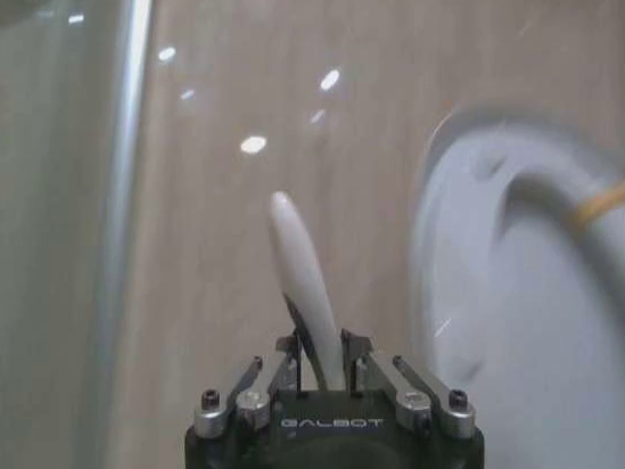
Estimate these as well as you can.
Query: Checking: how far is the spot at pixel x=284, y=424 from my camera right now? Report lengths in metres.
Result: Roughly 0.119 metres.
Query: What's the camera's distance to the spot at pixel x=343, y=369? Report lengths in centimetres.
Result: Roughly 18.0 centimetres.
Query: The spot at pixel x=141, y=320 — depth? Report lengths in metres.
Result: About 0.642 metres from the camera.
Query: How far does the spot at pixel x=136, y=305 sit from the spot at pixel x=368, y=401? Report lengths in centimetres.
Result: About 61.9 centimetres, straight-line.
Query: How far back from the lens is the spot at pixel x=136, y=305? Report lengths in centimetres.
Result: The spot at pixel x=136, y=305 sits about 64.6 centimetres away.
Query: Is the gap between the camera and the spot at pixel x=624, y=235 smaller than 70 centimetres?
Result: yes
